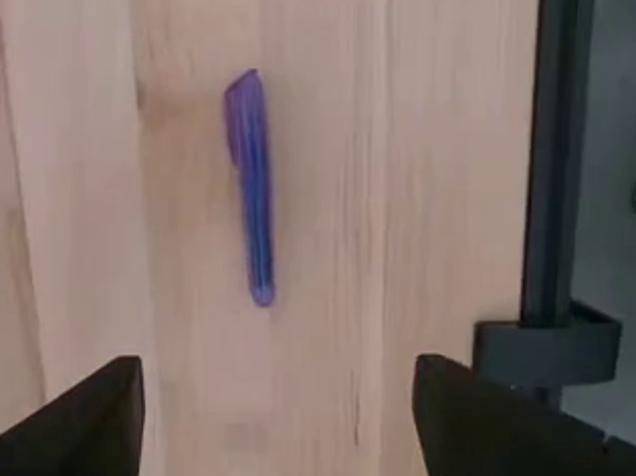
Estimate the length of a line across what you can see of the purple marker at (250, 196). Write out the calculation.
Physical size: about 8.9 cm
Opposite edges: (243, 74), (258, 305)
Size in the image = sqrt((258 - 243)^2 + (305 - 74)^2) = 231 px
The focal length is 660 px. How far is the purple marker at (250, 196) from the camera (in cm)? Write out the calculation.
Distance from the camera = focal length * physical size / size in the image = 660 * 8.9 / 231 = 25.4 cm
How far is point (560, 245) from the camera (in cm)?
26.4
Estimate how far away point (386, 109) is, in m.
0.248
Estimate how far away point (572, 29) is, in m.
0.243
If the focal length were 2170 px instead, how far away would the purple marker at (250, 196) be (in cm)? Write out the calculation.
Distance from the camera = focal length * physical size / size in the image = 2170 * 8.9 / 231 = 83.6 cm
